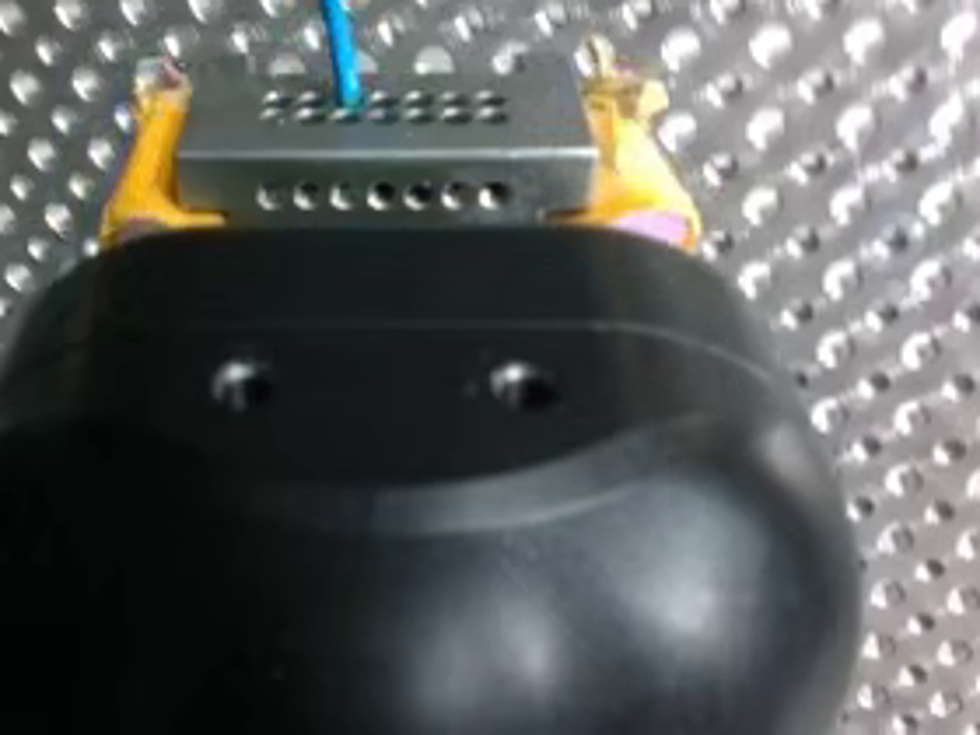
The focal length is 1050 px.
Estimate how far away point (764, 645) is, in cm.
7.0
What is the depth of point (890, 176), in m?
0.253
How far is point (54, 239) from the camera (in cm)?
32.7
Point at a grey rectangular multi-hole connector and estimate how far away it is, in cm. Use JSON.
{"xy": [456, 148], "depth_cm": 11.9}
